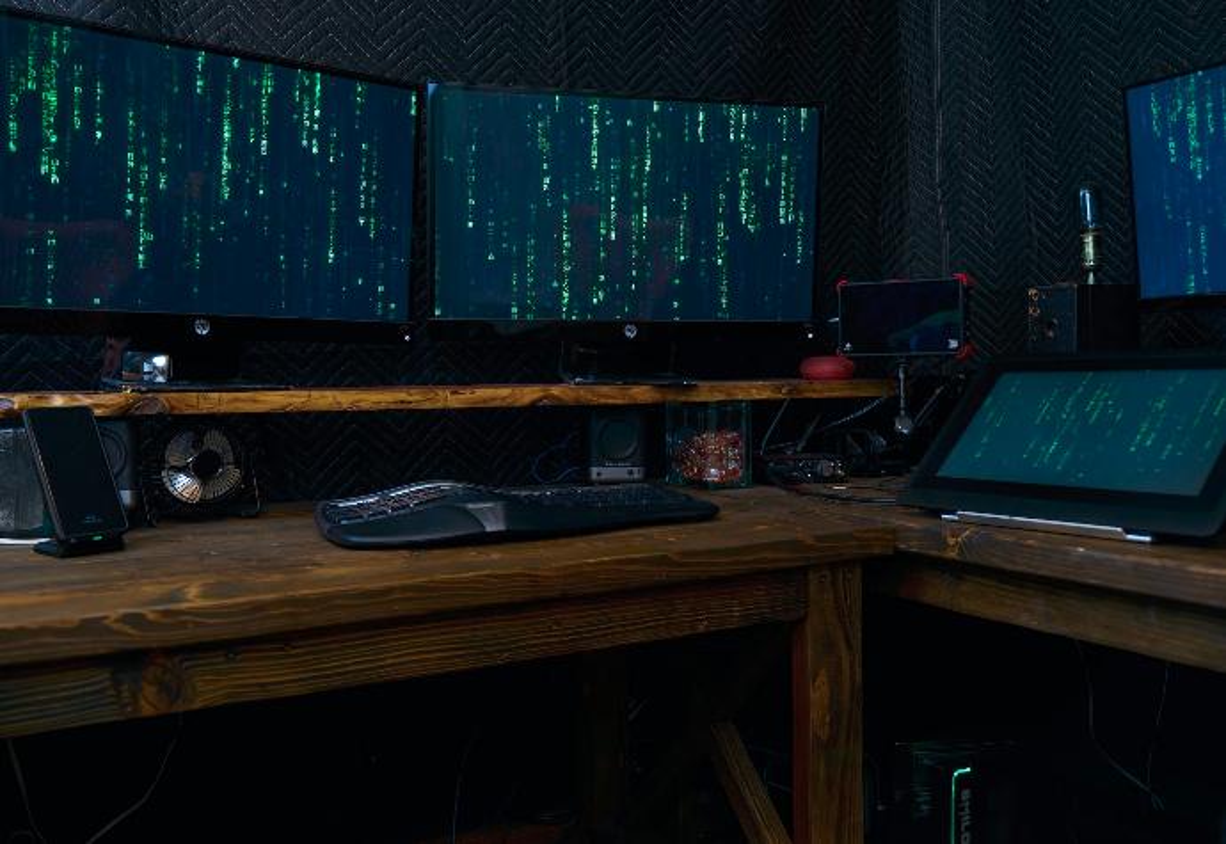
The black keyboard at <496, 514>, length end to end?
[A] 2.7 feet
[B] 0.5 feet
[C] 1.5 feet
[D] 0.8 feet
C
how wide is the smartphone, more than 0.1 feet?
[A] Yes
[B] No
A
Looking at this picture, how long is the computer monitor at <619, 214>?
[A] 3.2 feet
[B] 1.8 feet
B
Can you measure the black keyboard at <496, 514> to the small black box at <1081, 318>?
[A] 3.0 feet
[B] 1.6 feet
A
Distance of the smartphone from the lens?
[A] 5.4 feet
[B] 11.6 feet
A
